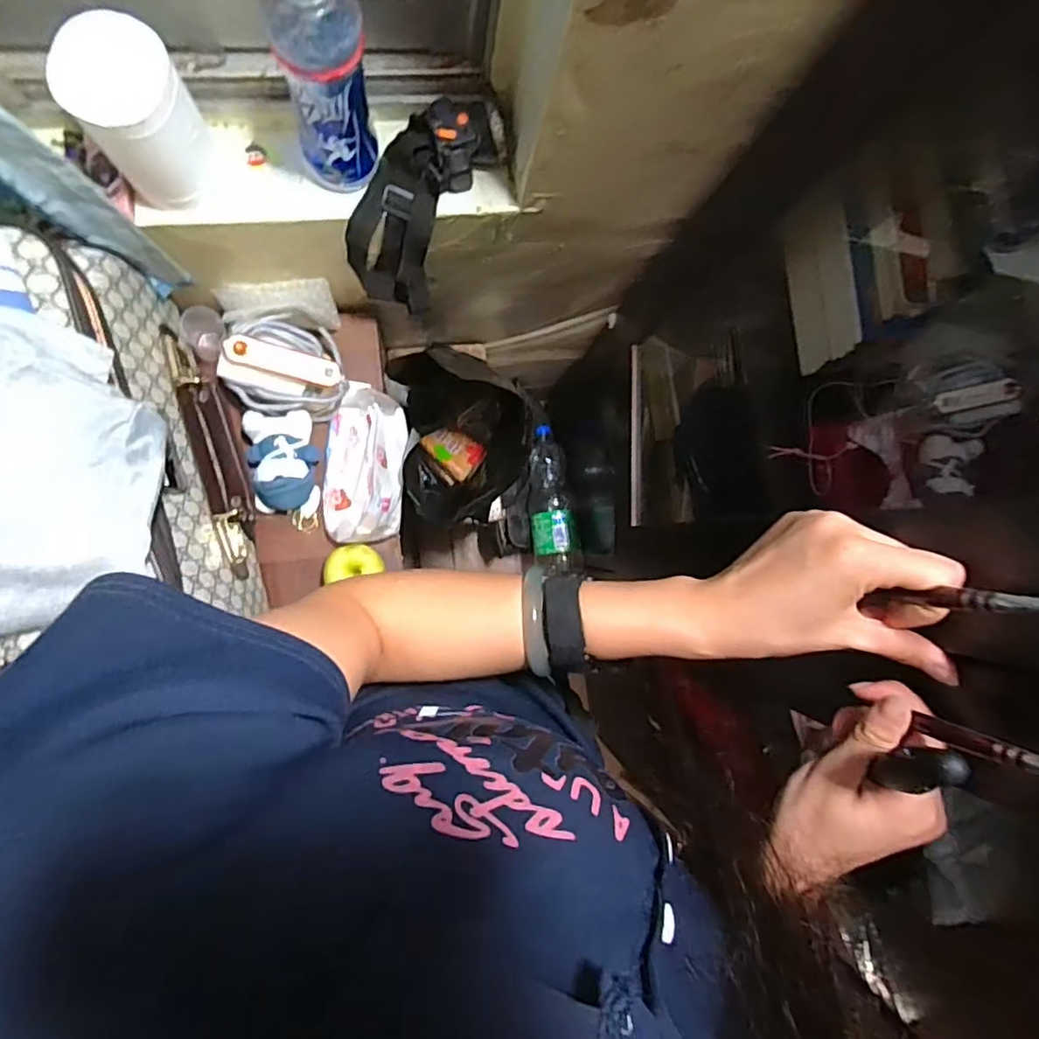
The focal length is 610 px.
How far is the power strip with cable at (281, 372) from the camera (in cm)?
71.6
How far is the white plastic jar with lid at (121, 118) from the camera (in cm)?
49.8
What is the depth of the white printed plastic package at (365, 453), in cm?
74.3
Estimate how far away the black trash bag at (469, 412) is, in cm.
84.0
